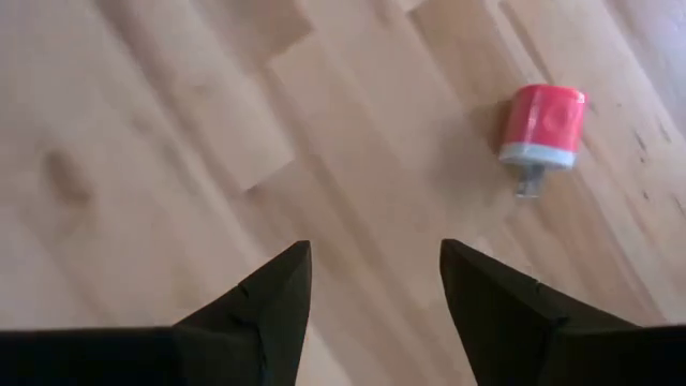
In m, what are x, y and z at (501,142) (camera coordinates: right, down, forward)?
(0.080, -0.028, 0.186)

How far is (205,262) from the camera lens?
189mm

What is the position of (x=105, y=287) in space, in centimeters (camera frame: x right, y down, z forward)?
(-13.6, 5.1, 19.0)

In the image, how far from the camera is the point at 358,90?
7.28 inches

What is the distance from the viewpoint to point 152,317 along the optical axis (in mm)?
190

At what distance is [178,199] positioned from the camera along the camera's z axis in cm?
18.8

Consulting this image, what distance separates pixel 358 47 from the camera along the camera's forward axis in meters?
0.184

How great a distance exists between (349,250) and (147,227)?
0.111m

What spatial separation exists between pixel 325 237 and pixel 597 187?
15.0 cm

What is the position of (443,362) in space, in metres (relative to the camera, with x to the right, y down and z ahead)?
(0.050, 0.093, 0.190)

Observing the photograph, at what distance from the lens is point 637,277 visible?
0.188 m

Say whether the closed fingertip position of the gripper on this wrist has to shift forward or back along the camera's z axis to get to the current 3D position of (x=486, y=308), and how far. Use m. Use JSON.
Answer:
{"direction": "back", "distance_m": 0.030}

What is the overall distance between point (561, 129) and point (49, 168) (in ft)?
0.858

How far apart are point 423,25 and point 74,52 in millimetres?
189

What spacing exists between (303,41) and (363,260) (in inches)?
4.78

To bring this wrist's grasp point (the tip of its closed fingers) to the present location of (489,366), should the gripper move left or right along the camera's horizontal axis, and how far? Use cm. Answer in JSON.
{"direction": "right", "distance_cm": 2.1}

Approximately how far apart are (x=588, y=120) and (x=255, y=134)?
0.588 feet

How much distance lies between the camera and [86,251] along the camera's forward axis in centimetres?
18.9

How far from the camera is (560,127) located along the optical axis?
15.5 cm

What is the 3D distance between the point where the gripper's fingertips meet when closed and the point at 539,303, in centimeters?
5.0

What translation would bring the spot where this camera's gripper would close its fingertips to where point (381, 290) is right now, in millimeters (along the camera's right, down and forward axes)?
(5, 33, 80)

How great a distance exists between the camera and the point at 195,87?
18.5cm
